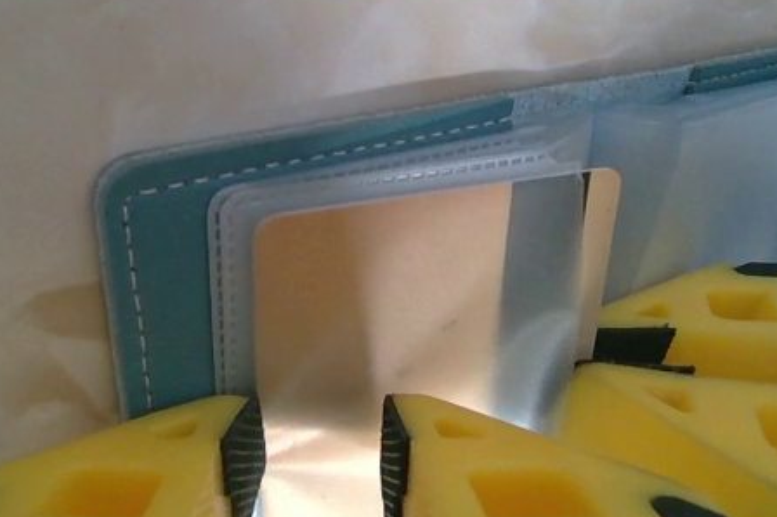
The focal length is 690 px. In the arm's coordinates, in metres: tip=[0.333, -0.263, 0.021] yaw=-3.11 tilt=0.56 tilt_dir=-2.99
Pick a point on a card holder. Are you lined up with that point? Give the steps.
Card holder: at (156, 276)
Spot straight below the gripper: (308, 416)
Gap right in the image ~ -0.018 m
Gap up in the image ~ 0.026 m
Image right, in the arm's axes = (cos(yaw), sin(yaw)) = (cos(-3.11), sin(-3.11)) = (-1.000, -0.032)
Image up, in the arm's axes = (-sin(yaw), cos(yaw)) = (0.032, -1.000)
Move = gap right * image right + gap up * image up = -0.018 * (-1.000, -0.032) + 0.026 * (0.032, -1.000) = (0.019, -0.025) m
Goal = tip + move = (0.333, -0.263) + (0.019, -0.025) = (0.352, -0.288) m
Distance to move = sqrt(0.019**2 + (-0.025)**2) = 0.031 m
Lined up (within 0.02 m)? 0.031 >= 0.02, so no
